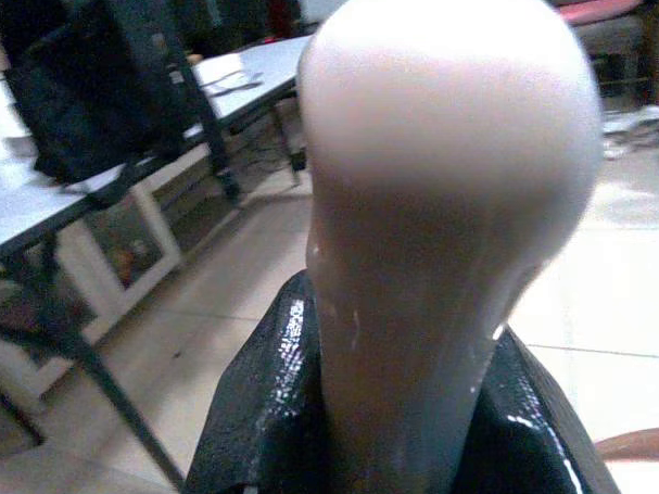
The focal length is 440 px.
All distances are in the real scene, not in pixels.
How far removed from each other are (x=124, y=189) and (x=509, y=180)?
0.713m

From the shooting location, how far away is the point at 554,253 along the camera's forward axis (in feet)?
0.206

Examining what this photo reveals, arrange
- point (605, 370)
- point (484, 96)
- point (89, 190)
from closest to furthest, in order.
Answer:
point (484, 96) → point (89, 190) → point (605, 370)

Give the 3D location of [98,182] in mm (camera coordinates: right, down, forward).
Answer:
(-346, -96, 669)

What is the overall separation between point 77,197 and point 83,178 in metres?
0.071

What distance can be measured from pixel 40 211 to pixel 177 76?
27.8 cm

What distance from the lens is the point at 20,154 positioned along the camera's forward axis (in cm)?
98.2

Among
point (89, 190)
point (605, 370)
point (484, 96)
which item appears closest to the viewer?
point (484, 96)

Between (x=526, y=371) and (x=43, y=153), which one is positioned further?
(x=43, y=153)

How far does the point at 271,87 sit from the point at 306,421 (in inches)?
41.07

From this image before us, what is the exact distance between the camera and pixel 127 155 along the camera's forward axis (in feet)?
2.364

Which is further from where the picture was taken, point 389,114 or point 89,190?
point 89,190

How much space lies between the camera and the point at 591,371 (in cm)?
92.1

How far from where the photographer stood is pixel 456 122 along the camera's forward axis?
5.1cm

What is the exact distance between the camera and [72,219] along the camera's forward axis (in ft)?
2.060

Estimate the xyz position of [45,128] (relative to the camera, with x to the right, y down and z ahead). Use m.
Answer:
(-0.422, -0.176, 0.663)

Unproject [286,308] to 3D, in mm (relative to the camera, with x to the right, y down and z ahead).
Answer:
(-7, 10, 69)

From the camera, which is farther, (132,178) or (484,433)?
(132,178)

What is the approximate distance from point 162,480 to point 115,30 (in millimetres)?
863

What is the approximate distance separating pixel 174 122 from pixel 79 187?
0.171 meters

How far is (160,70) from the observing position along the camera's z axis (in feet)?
2.134

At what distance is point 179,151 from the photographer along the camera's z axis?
2.428 ft

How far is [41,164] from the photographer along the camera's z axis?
0.720m
